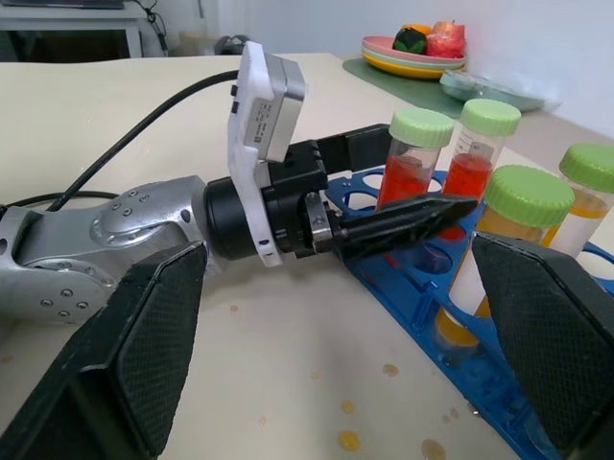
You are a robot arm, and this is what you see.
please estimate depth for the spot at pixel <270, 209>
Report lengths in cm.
19.4
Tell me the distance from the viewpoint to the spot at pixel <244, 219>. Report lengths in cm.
20.1
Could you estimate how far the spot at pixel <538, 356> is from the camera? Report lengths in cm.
7.3
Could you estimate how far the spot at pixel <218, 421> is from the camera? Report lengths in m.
0.189
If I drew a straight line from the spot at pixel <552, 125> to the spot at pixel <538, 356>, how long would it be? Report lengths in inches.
24.5
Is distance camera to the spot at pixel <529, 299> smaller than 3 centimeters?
no
